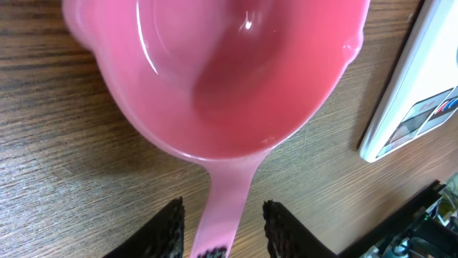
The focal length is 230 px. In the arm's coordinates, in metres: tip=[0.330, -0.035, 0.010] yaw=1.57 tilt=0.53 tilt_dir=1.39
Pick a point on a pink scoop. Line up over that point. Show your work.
Pink scoop: pixel (223, 68)
Spot straight below the gripper: (201, 174)
Error right in the picture ~ 0.008 m
Error up in the picture ~ 0.054 m
Picture right, in the arm's axes = (cos(yaw), sin(yaw)) = (cos(1.57), sin(1.57)) = (0.001, 1.000)
Picture up, in the arm's axes = (-sin(yaw), cos(yaw)) = (-1.000, 0.001)
Move = error right * picture right + error up * picture up = 0.008 * (0.001, 1.000) + 0.054 * (-1.000, 0.001) = (-0.054, 0.008) m
Target = tip + move = (0.330, -0.035) + (-0.054, 0.008) = (0.276, -0.027) m
Distance to move = sqrt((-0.054)**2 + 0.008**2) = 0.055 m
Lined up to begin with (within 0.02 m)? 0.055 >= 0.02, so no
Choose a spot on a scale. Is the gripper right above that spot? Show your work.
Scale: pixel (418, 103)
Spot straight below the gripper: (201, 174)
Error right in the picture ~ 0.159 m
Error up in the picture ~ 0.011 m
Picture right, in the arm's axes = (cos(yaw), sin(yaw)) = (cos(1.57), sin(1.57)) = (0.001, 1.000)
Picture up, in the arm's axes = (-sin(yaw), cos(yaw)) = (-1.000, 0.001)
Move = error right * picture right + error up * picture up = 0.159 * (0.001, 1.000) + 0.011 * (-1.000, 0.001) = (-0.011, 0.159) m
Target = tip + move = (0.330, -0.035) + (-0.011, 0.159) = (0.319, 0.124) m
Distance to move = sqrt((-0.011)**2 + 0.159**2) = 0.159 m
Lined up (within 0.02 m)? 0.159 >= 0.02, so no
